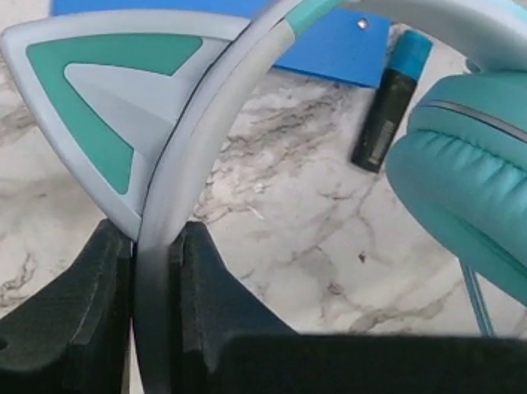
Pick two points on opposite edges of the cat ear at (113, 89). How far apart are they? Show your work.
Real size ≈ 4.1 cm
Endpoints: (3, 32), (176, 122)
Size in pixels = sqrt((176 - 3)^2 + (122 - 32)^2) = 195 px
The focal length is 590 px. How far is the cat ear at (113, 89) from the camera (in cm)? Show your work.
Depth = focal length * real size / size in pixels = 590 * 4.1 / 195 = 12.4 cm
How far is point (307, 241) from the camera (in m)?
0.423
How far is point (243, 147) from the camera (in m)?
0.397
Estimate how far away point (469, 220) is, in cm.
13.3
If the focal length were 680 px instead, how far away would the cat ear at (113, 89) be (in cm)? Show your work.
Depth = focal length * real size / size in pixels = 680 * 4.1 / 195 = 14.3 cm
